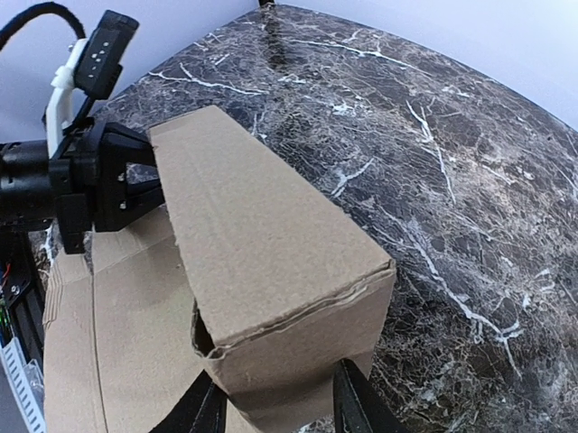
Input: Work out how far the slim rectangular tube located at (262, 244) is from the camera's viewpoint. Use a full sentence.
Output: Seen from the camera, the slim rectangular tube located at (262, 244) lies at a depth of 8.6 cm.
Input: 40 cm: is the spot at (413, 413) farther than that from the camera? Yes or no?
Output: no
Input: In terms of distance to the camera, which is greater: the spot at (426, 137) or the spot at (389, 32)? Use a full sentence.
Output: Of the spot at (426, 137) and the spot at (389, 32), the one sitting further away is the spot at (389, 32).
